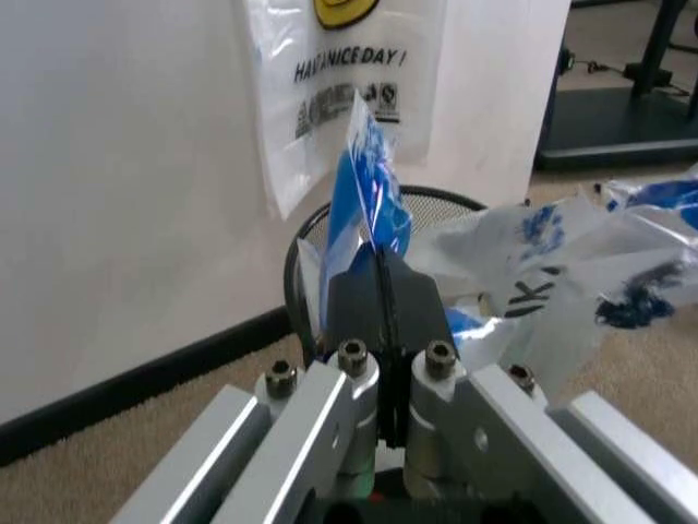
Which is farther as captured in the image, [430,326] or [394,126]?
[394,126]

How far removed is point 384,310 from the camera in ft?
0.350

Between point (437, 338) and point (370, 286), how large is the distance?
2.8 centimetres

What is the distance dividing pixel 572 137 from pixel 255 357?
1.017 metres

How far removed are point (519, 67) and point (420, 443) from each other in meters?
0.743

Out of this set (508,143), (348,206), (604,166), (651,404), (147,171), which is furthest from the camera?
(604,166)

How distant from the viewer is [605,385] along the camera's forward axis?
1.871 feet

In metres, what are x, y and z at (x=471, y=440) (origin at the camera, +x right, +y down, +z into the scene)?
(0.026, 0.028, 0.075)

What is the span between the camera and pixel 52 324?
44.3cm

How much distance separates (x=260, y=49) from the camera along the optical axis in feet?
1.184

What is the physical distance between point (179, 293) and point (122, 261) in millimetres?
80

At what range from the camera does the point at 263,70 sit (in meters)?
0.369

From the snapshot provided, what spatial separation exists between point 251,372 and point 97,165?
306 mm

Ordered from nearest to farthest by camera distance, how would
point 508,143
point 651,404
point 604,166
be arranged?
point 651,404 → point 508,143 → point 604,166

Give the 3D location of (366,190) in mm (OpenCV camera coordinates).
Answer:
(8, -22, 139)

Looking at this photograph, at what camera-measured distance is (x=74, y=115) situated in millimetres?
376

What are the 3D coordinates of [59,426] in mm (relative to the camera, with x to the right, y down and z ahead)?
(-399, 167, 488)

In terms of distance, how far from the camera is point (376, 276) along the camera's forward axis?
0.122m

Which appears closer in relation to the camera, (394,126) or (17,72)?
(17,72)

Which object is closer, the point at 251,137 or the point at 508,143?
the point at 251,137

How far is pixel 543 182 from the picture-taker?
1.018m

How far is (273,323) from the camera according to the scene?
0.603 meters
